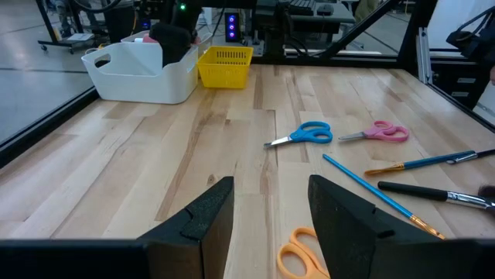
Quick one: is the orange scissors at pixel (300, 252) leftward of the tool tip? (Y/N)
N
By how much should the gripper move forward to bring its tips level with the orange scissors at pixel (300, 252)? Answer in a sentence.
For the fingertips to be even with the orange scissors at pixel (300, 252), the arm must advance 3.3 inches.
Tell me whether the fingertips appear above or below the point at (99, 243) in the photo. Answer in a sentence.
In the photo, the fingertips are above the point at (99, 243).
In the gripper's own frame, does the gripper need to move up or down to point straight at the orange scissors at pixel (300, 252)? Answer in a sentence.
In the gripper frame, pointing straight at the orange scissors at pixel (300, 252) requires the gripper to move down.
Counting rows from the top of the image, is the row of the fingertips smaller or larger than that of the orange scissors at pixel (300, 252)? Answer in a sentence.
The row number is smaller for the fingertips.
